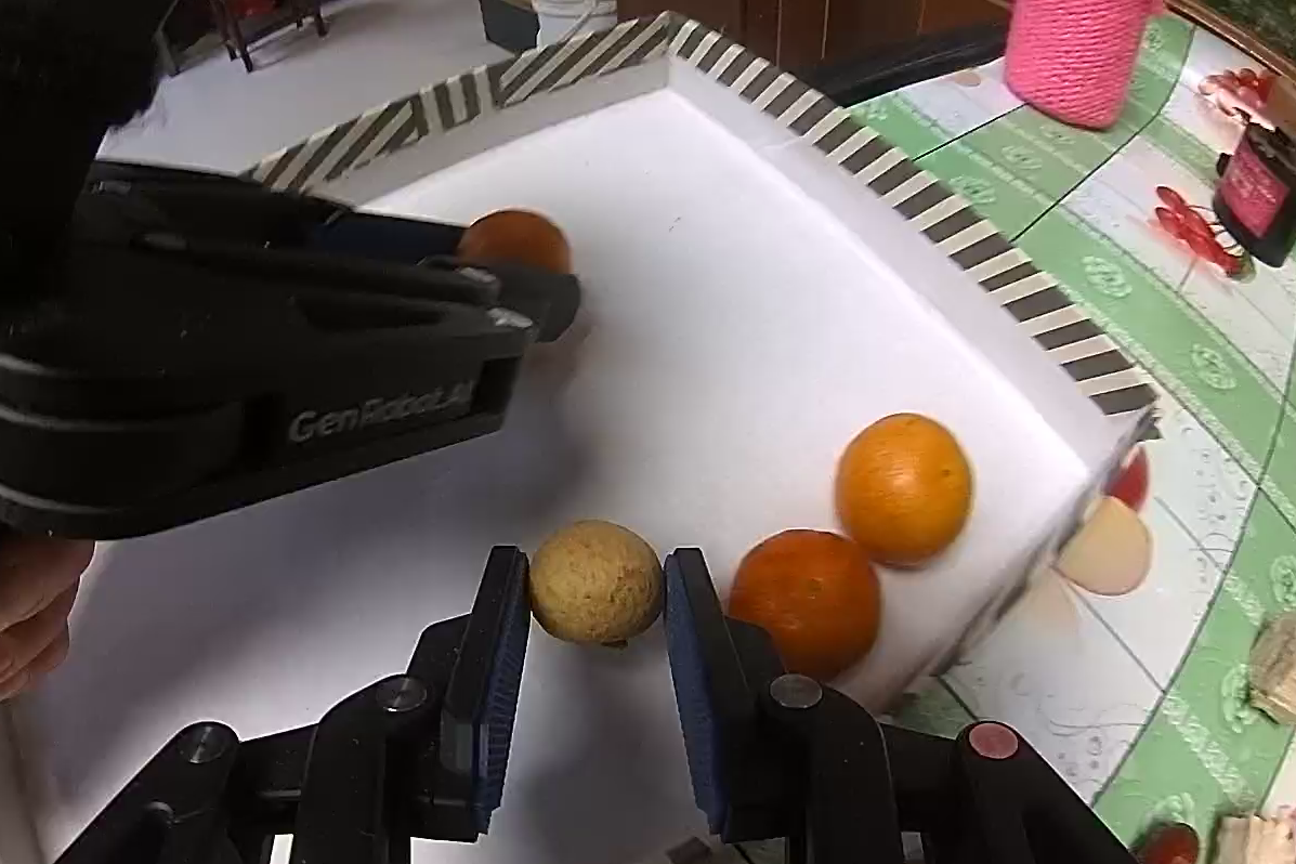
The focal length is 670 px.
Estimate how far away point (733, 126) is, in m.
0.233
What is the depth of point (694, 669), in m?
0.088
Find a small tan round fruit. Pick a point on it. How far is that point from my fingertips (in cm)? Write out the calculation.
Where the fingertips would meet: at (597, 580), depth: about 12.9 cm
Small tan round fruit: at (597, 583), depth: about 10.7 cm
Ahead = object depth - fingertip depth = 10.7 - 12.9 = -2.2 cm
Right of the fingertips: about 0.0 cm
Down from the fingertips: about -0.6 cm
Distance = sqrt(ahead^2 + right^2 + down^2) = sqrt((-2.2)^2 + 0.0^2 + (-0.6)^2) = 2.3 cm
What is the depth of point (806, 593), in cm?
11.7
